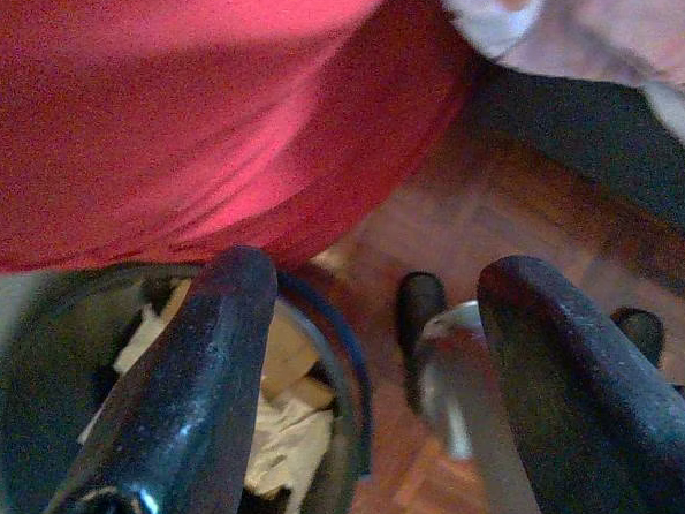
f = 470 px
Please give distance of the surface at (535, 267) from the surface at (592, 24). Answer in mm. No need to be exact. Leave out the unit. 231
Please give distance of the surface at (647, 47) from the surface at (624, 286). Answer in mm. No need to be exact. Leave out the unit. 471
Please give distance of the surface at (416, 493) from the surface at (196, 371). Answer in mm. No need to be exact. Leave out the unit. 678
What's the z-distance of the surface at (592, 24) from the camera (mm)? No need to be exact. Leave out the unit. 252
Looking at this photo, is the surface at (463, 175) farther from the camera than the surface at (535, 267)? Yes
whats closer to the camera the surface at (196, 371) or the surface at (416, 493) surface at (196, 371)
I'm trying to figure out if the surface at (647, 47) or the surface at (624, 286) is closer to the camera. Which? surface at (647, 47)
